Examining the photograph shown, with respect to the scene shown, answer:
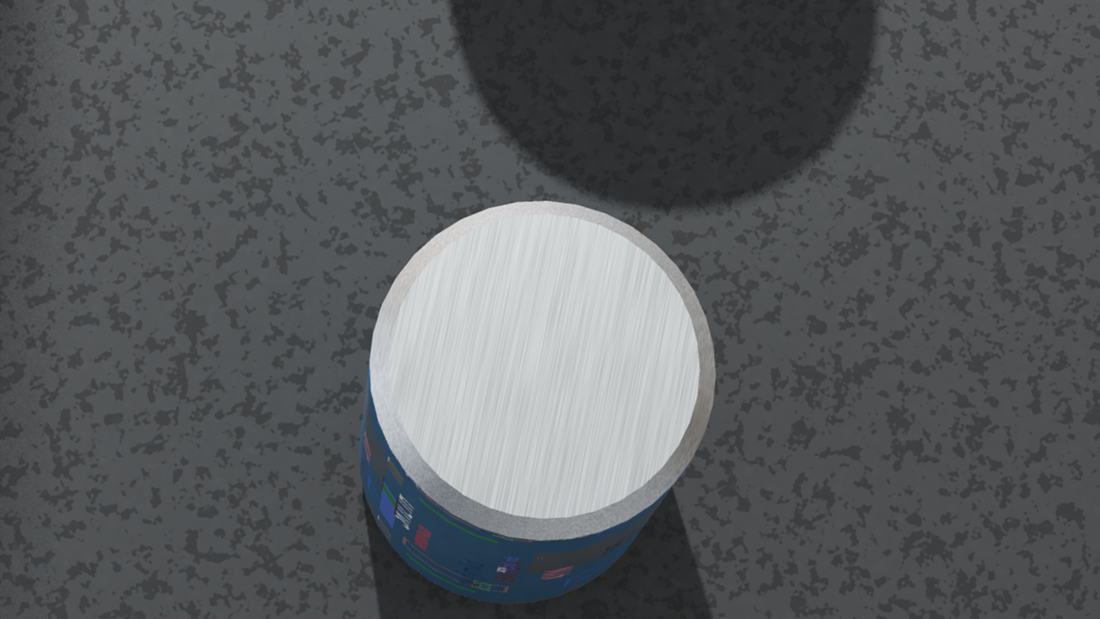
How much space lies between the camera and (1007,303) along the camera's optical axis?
0.759m

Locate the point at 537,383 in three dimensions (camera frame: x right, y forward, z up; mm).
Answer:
(-3, 631, -16)

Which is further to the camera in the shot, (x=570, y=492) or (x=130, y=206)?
(x=130, y=206)

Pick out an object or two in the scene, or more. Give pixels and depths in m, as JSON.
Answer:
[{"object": "can", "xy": [531, 399], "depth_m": 0.630}]

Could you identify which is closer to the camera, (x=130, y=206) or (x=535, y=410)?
(x=535, y=410)

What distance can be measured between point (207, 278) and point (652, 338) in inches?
5.99

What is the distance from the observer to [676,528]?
29.07 inches

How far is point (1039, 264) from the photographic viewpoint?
0.762 m

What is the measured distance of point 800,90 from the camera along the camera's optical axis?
2.517 ft

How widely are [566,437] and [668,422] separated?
22 millimetres

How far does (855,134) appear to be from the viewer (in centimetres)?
76.6

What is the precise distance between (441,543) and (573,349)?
6.2cm

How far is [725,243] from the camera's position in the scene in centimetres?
75.6

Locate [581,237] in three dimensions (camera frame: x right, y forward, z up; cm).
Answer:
(0.7, 63.9, 1.5)

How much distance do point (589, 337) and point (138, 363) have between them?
0.150m

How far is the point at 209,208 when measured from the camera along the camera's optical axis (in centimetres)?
74.7

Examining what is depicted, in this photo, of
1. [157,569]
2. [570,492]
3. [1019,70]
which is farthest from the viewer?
[1019,70]

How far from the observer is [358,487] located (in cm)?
73.4
